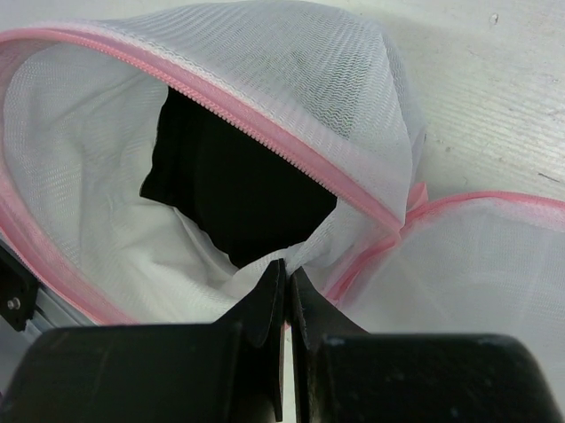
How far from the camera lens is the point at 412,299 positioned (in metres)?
0.201

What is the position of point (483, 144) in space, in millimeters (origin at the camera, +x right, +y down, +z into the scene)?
(104, -35, 177)

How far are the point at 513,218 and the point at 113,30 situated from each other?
18.9 cm

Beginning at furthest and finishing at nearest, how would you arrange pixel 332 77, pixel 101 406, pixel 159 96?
pixel 159 96
pixel 332 77
pixel 101 406

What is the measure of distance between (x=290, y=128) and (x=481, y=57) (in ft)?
0.449

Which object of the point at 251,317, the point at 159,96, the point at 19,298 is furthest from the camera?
the point at 19,298

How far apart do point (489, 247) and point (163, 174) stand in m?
0.188

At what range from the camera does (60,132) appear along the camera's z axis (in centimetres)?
16.4

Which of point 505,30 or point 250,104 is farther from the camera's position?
point 505,30

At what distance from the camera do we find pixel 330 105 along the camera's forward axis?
117mm

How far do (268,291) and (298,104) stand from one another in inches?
2.28

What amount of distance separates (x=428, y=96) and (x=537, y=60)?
5.0 cm

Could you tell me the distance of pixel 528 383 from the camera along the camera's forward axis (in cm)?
3.0

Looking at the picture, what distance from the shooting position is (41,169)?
0.162 metres

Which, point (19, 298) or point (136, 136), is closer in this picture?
point (136, 136)

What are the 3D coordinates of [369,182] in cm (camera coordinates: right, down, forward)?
(2.8, -0.9, 11.2)

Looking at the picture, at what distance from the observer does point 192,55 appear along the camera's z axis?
0.093 m

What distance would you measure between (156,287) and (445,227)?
160mm

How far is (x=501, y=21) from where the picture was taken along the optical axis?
0.168m

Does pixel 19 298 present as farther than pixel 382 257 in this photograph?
Yes

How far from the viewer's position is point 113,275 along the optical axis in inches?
7.26

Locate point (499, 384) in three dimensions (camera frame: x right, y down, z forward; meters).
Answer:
(0.019, 0.015, 0.030)

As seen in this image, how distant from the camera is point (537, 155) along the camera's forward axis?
0.167 m
